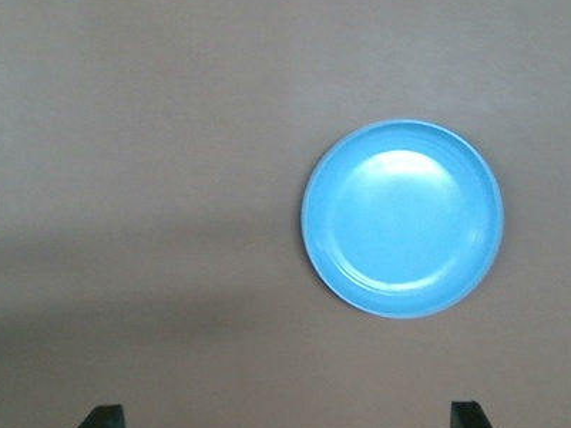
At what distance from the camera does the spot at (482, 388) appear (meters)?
0.57 m

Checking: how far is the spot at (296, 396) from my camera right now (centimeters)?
59 cm

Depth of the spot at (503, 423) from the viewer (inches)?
23 in

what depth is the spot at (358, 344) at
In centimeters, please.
58 cm

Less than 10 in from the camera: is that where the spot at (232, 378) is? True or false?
false

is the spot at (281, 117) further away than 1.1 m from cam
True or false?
false

